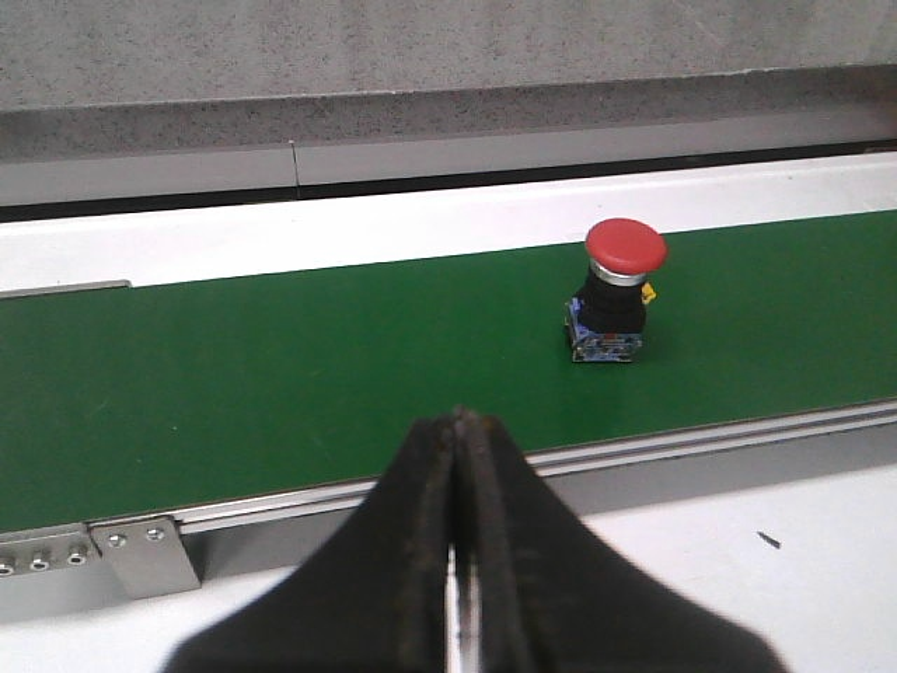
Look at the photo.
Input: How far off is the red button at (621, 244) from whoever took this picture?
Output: 33.4 cm
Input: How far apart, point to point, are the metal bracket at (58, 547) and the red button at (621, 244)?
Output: 28.5 cm
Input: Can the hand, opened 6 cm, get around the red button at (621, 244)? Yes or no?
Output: Yes
